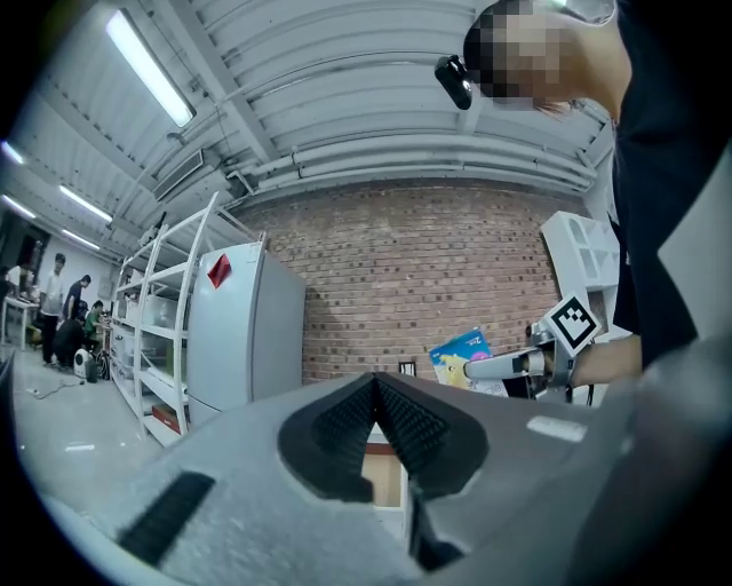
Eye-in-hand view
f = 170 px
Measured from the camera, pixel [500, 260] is 118.4 cm away.
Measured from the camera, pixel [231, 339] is 64.2 cm away.
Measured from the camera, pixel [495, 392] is 18.0 cm away.
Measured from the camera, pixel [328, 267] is 135.0 cm away.
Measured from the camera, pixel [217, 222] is 100.8 cm away.
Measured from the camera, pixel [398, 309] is 119.6 cm away.
